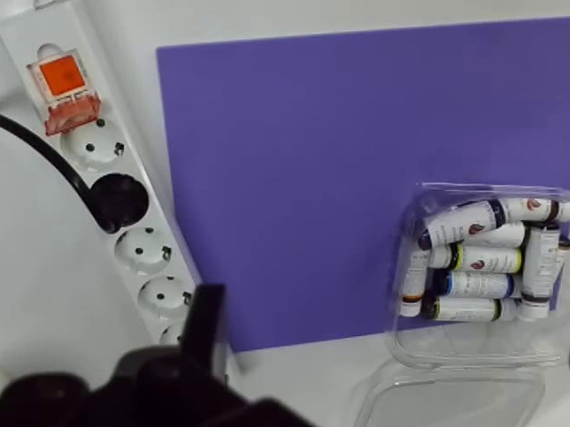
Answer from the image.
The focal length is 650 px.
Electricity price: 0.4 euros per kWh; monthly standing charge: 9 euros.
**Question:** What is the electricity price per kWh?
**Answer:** The electricity price is 0.4 euros per kWh.

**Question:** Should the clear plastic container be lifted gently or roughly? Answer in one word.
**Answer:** Gently

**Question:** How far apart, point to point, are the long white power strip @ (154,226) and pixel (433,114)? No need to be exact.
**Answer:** Roughly 0.22 metres.

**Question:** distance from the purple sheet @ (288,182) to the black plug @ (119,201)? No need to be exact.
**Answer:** Roughly 0.13 metres.

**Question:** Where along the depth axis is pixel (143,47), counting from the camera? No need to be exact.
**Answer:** Roughly 0.44 metres.

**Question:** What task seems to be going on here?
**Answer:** Possibly sorting small bottles

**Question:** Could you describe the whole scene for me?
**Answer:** A purple sheet lies on a white surface, with a white multi-socket power strip along its left side. On the right, an open clear plastic container holds a jumble of small labelled bottles. Dark, blurry shapes, probably part of the gripper, show at the bottom left.

